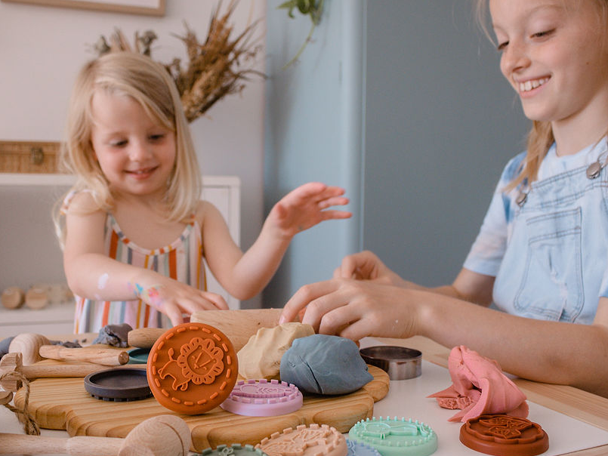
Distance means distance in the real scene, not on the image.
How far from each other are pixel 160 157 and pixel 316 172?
74 cm

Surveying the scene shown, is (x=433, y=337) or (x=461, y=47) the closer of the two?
(x=433, y=337)

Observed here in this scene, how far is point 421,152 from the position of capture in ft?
5.81

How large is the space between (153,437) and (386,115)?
1493 mm

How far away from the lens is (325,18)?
183 cm

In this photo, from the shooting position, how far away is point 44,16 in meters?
2.02

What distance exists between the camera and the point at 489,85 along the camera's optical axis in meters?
1.86

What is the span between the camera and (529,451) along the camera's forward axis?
425 mm

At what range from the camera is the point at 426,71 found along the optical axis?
1.77 metres

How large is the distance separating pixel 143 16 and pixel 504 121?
136cm

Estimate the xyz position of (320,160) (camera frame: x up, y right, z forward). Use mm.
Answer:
(223, 54, 1869)

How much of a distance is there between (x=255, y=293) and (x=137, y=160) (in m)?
0.40

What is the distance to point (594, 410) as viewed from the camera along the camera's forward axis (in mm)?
550

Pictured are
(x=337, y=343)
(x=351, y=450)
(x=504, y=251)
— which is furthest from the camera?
(x=504, y=251)

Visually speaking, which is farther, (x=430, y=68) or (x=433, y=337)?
(x=430, y=68)

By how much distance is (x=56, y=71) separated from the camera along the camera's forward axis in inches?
80.3

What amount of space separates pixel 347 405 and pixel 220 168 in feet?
6.05

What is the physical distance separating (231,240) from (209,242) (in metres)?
0.06

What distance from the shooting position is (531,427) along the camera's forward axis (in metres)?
0.46

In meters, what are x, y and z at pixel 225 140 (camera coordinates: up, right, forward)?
(0.35, -0.31, 2.25)

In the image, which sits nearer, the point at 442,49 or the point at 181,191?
the point at 181,191

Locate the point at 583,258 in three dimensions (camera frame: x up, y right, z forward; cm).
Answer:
(-5, 43, 88)

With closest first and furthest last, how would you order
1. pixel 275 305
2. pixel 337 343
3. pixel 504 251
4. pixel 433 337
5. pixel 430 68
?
pixel 337 343 → pixel 433 337 → pixel 504 251 → pixel 430 68 → pixel 275 305
